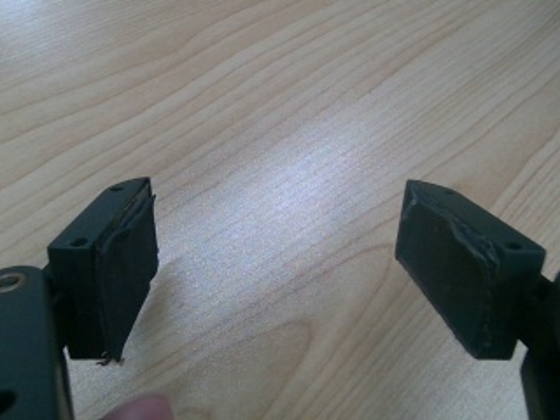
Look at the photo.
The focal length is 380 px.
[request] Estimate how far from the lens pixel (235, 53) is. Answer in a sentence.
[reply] The estimated depth of pixel (235, 53) from the camera is 6.7 in.
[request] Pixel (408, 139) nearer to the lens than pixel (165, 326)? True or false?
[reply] False.
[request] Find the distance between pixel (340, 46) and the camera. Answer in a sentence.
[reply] As far as I can tell, pixel (340, 46) is 7.1 in from the camera.
